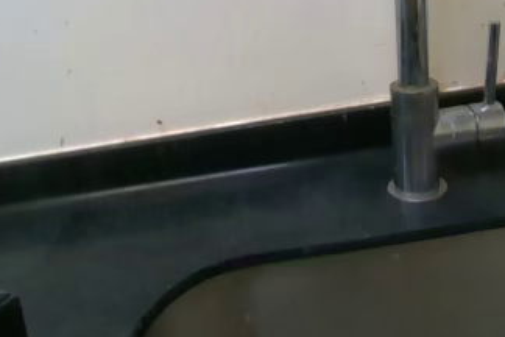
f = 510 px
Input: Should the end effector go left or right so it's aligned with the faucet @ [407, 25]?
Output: right
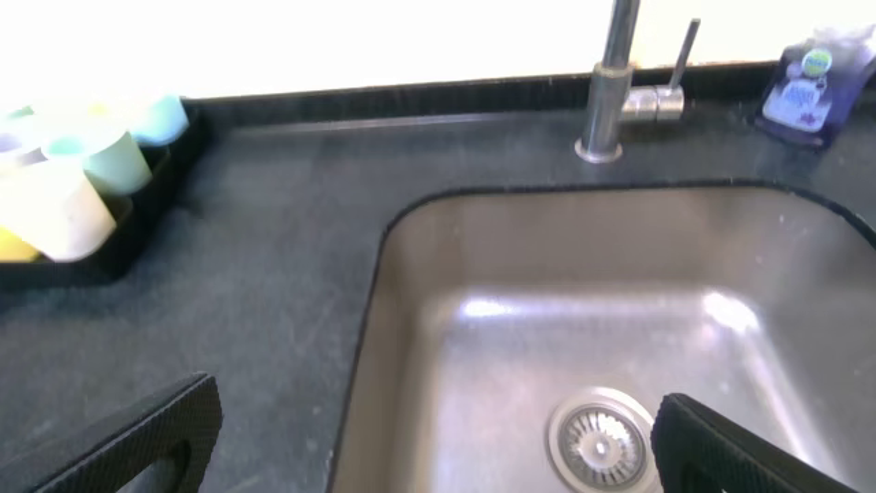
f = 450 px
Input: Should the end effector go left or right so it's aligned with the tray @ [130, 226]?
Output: left
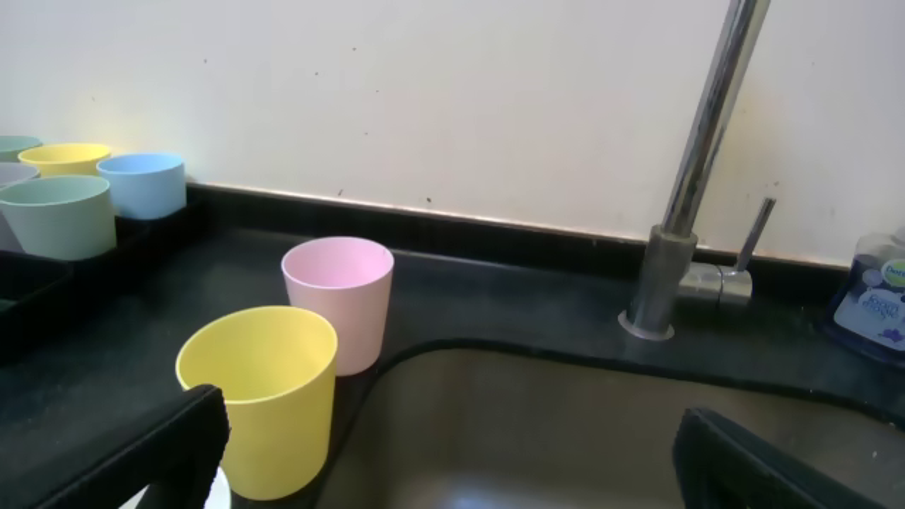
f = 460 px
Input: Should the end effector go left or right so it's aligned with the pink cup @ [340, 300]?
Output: left
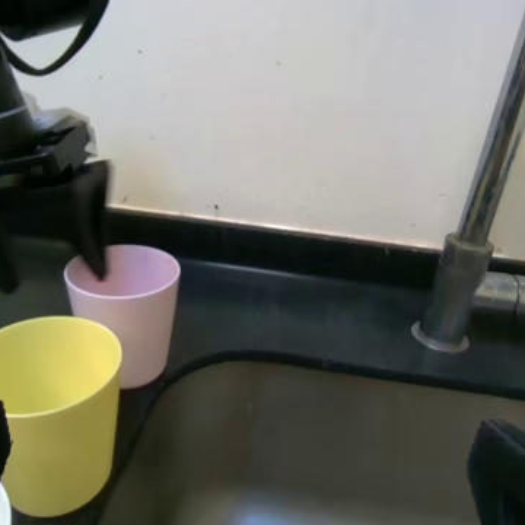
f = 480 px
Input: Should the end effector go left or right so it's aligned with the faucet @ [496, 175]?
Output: right
